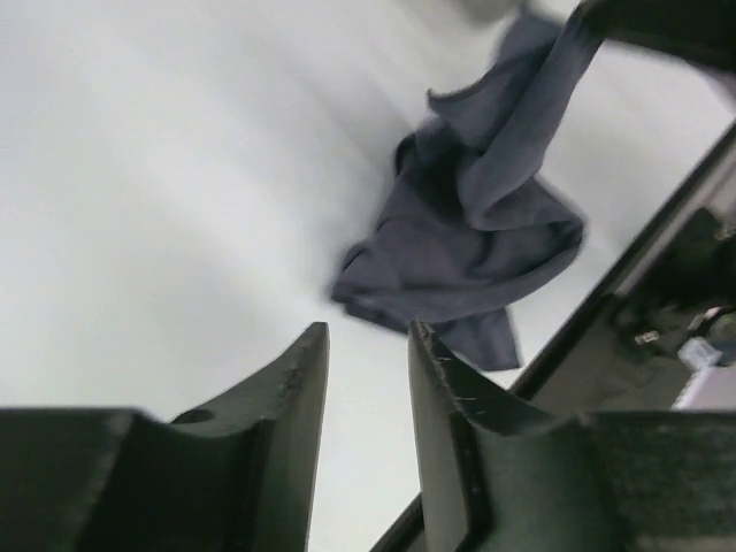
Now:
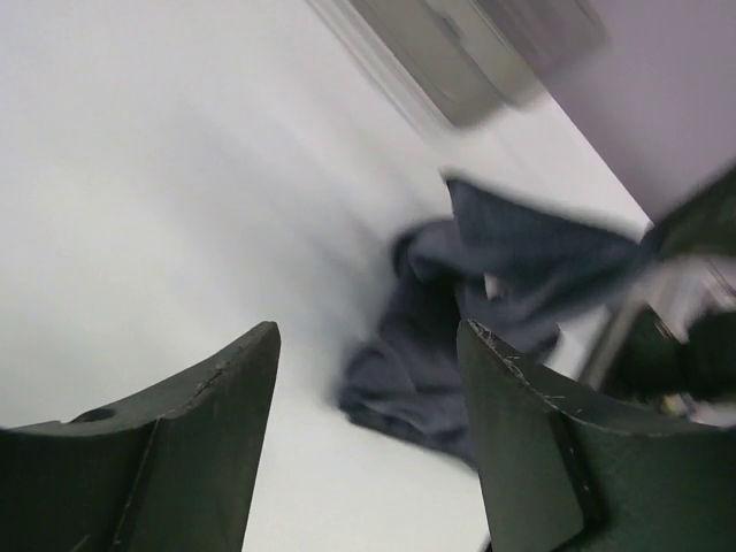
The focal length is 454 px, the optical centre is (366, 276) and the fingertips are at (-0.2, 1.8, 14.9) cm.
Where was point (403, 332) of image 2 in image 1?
[395, 230]
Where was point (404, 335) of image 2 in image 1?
[396, 232]
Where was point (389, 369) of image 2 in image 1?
[377, 268]
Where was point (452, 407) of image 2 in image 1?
[440, 304]
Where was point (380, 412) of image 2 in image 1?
[370, 306]
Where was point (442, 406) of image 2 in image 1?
[429, 302]
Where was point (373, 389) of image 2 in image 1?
[363, 285]
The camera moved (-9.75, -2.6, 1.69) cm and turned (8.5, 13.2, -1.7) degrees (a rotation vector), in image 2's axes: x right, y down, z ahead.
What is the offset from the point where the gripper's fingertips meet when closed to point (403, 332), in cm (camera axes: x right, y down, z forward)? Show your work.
Match in image 1: (395, 230)
Lens distortion: small
With the camera's turn undone = (395, 230) rotated by (-8.5, -13.2, 1.7) degrees = (290, 297)
Disparity in x = 290 - 403 = -113 px
Pixels from centre = 290 - 366 = -76 px
Depth = (focal length * move right - pixels from centre * move ahead) / disparity = (454 * (-9.75) - (-76) * 1.69) / (-113) = (-4426.5 - (-128.44)) / (-113) = -4298.06 / (-113) = 38.0 cm
Right of the camera = (x - centre x) * depth / focal length = (403 - 366) * 38.0 / 454 = 3.1 cm
Down from the camera = (y - centre y) * depth / focal length = (332 - 276) * 38.0 / 454 = 4.7 cm
Offset = (right, down, depth) - fingertips = (3.1, 4.7, 38.0) - (-0.2, 1.8, 14.9) = (3.3, 2.9, 23.1) cm
Would closing now pinch that exact spot? no
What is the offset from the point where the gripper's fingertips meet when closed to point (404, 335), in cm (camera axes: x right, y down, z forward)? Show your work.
Match in image 1: (396, 232)
Lens distortion: small
With the camera's turn undone = (396, 232) rotated by (-8.5, -13.2, 1.7) degrees = (291, 299)
Disparity in x = 291 - 404 = -113 px
Pixels from centre = 291 - 366 = -75 px
Depth = (focal length * move right - pixels from centre * move ahead) / disparity = (454 * (-9.75) - (-75) * 1.69) / (-113) = (-4426.5 - (-126.75)) / (-113) = -4299.75 / (-113) = 38.1 cm
Right of the camera = (x - centre x) * depth / focal length = (404 - 366) * 38.1 / 454 = 3.2 cm
Down from the camera = (y - centre y) * depth / focal length = (335 - 276) * 38.1 / 454 = 5.0 cm
Offset = (right, down, depth) - fingertips = (3.2, 5.0, 38.1) - (-0.2, 1.8, 14.9) = (3.4, 3.2, 23.2) cm
Would closing now pinch that exact spot? no
